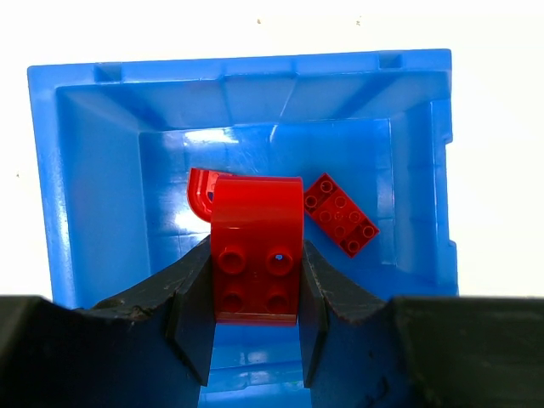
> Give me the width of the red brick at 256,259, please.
That'd be about 32 millimetres.
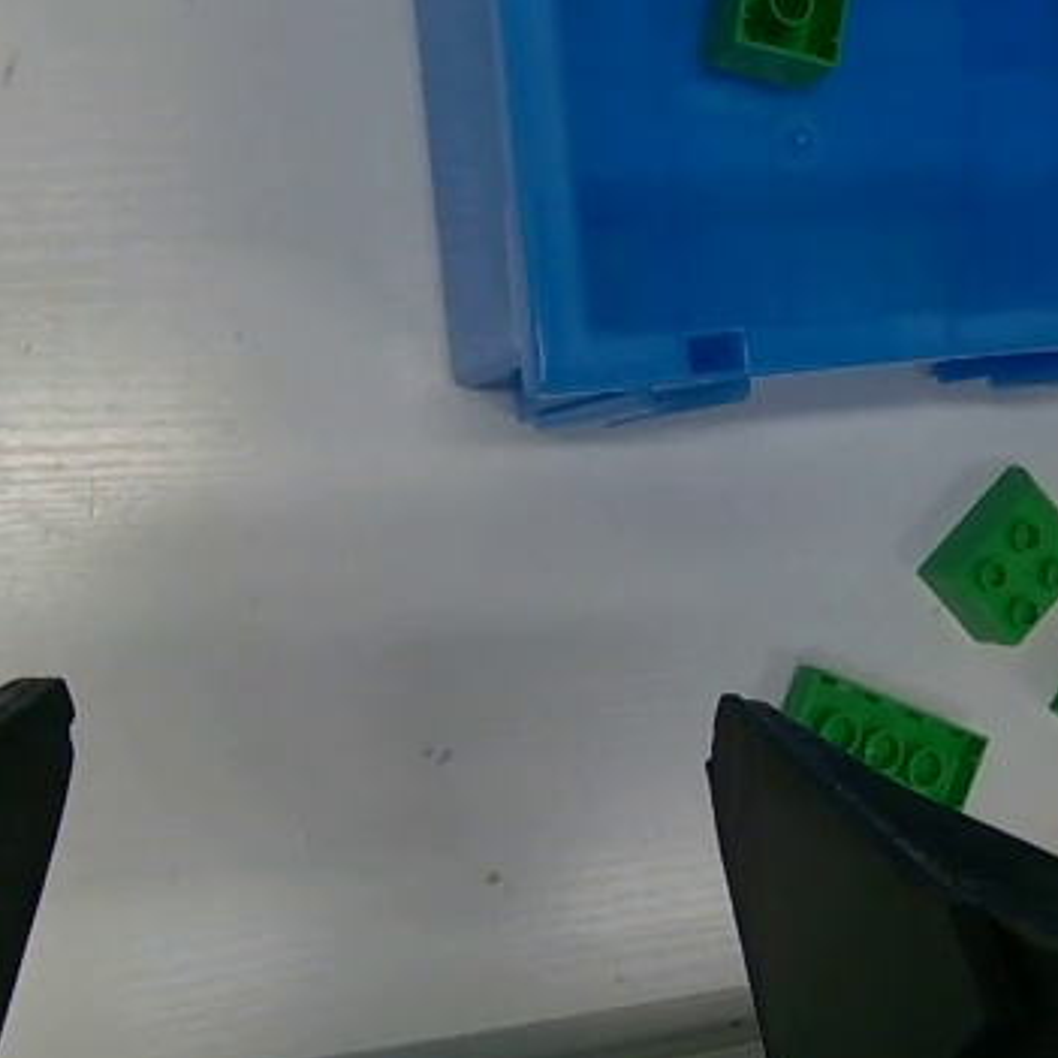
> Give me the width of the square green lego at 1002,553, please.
That'd be about 45 millimetres.
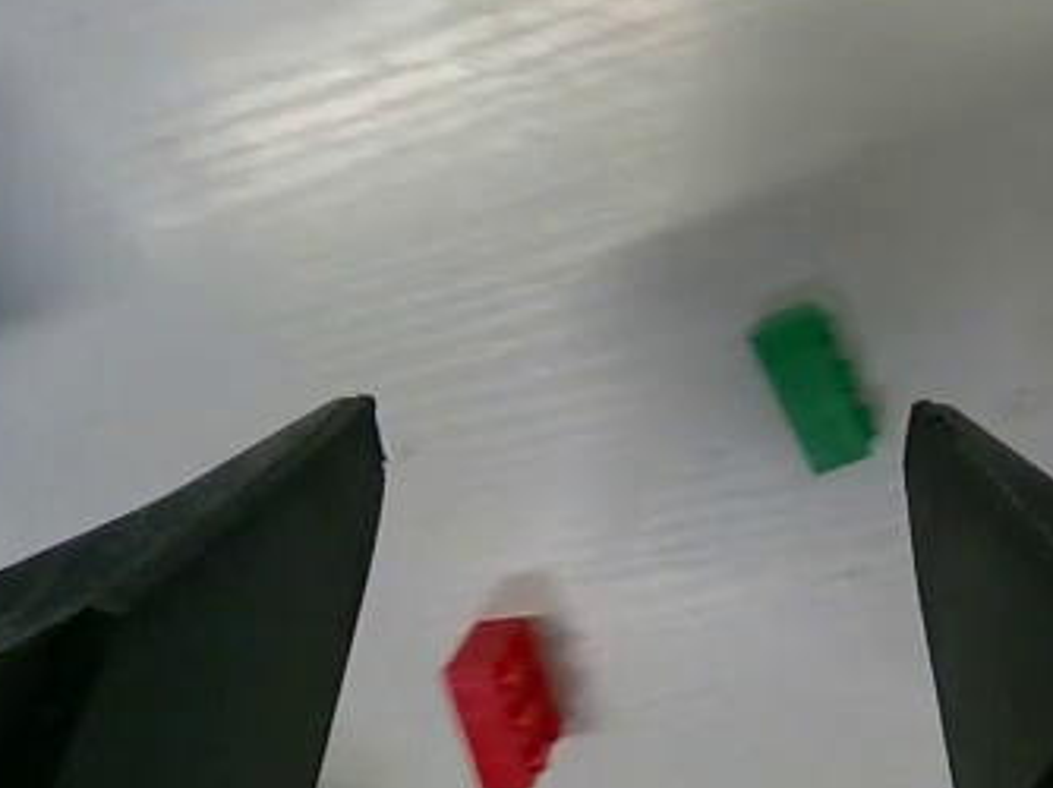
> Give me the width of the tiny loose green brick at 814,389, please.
That'd be about 12 millimetres.
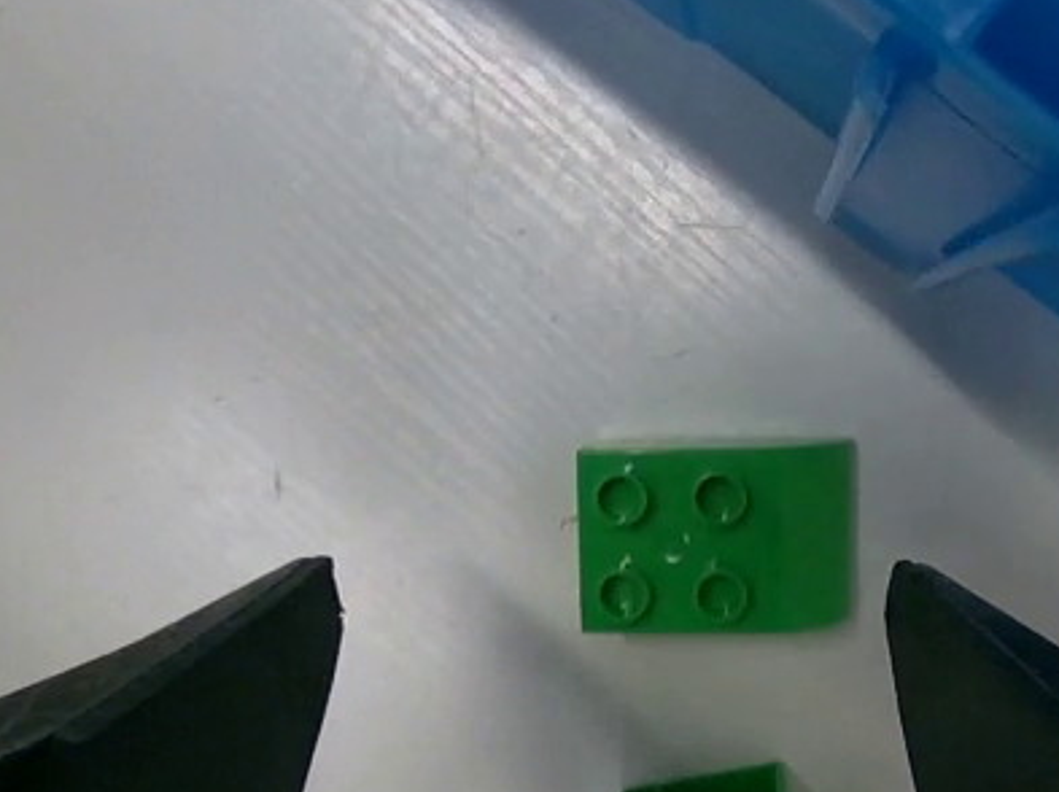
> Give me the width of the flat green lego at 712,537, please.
That'd be about 31 millimetres.
